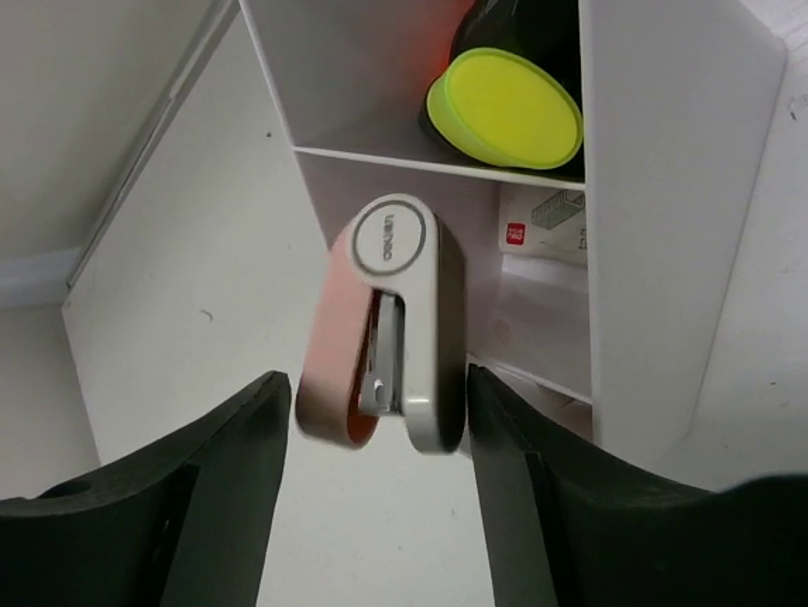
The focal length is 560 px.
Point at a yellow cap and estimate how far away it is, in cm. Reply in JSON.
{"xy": [505, 106], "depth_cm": 9.3}
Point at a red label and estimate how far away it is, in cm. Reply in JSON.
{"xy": [515, 233], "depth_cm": 22.3}
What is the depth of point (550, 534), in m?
0.071
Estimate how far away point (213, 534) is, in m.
0.089
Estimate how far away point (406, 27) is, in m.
0.165
